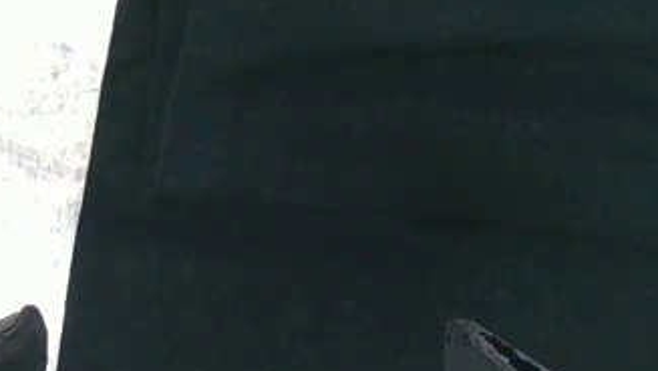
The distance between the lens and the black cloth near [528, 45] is 22.7 cm.
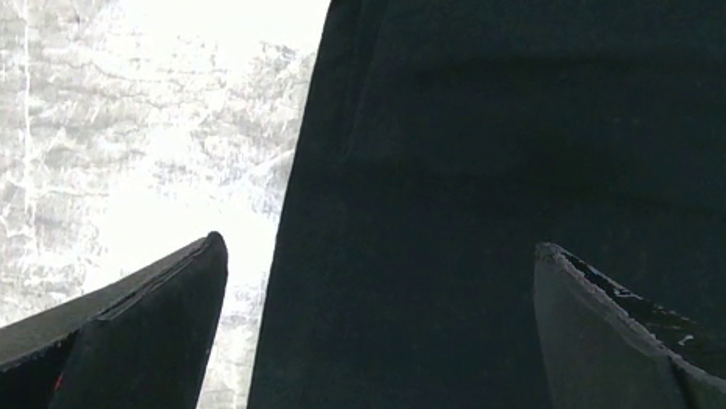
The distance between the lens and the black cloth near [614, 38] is 23.2 cm.
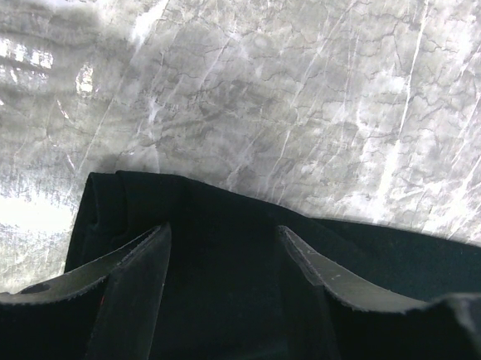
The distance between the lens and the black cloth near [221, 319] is 16.9 cm.
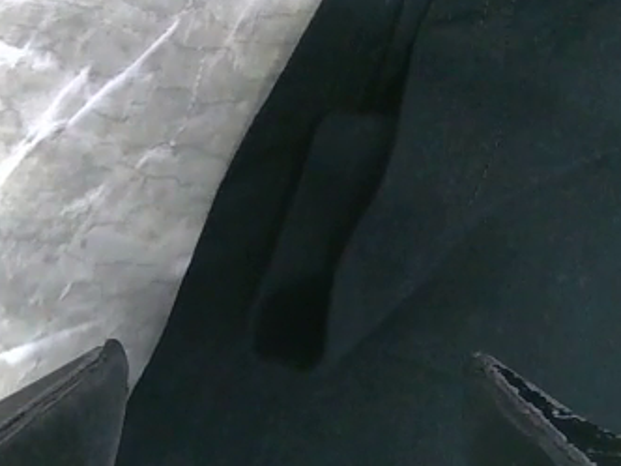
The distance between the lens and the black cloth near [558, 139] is 18.4 cm.
